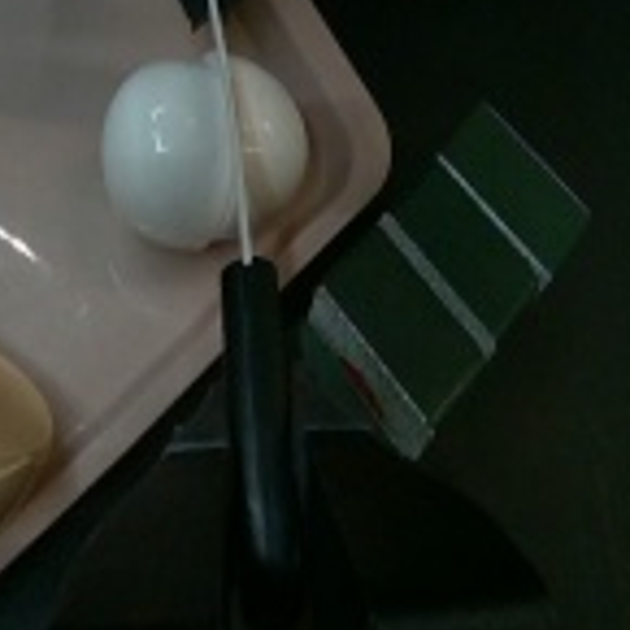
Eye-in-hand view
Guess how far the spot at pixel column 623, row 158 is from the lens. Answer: 9.2 inches
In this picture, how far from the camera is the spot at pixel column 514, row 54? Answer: 9.3 inches
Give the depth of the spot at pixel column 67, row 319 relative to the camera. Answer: 7.3 inches
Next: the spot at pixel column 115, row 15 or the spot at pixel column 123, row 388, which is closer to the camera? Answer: the spot at pixel column 123, row 388
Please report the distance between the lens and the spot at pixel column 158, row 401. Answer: 6.9 inches
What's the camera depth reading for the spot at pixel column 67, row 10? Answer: 8.3 inches
